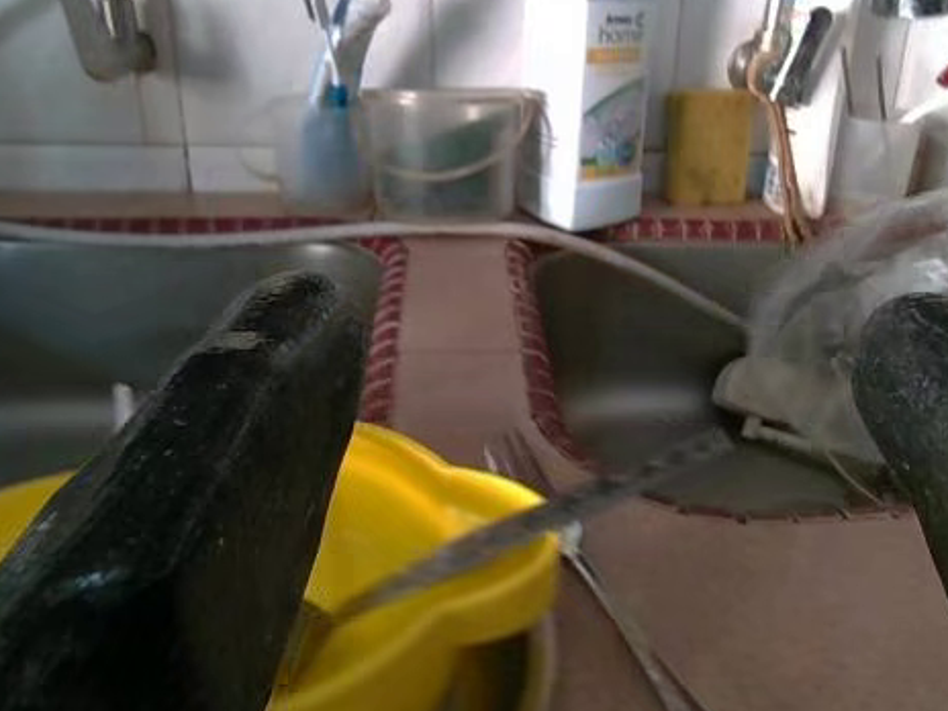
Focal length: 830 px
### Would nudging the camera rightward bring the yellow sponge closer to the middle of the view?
yes

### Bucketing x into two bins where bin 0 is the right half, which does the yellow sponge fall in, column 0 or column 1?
column 0

